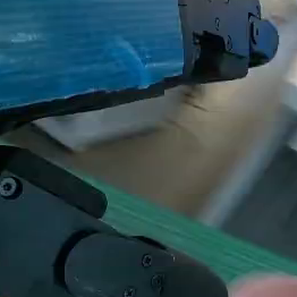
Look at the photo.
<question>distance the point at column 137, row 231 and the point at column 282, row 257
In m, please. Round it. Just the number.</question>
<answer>0.18</answer>
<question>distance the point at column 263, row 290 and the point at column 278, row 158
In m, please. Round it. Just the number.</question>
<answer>0.82</answer>
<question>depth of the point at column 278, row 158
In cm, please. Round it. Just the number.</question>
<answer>107</answer>
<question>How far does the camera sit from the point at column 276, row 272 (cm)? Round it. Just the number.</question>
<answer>47</answer>
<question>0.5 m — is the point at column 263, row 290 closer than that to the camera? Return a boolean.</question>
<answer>True</answer>
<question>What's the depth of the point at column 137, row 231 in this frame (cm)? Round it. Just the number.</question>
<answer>43</answer>
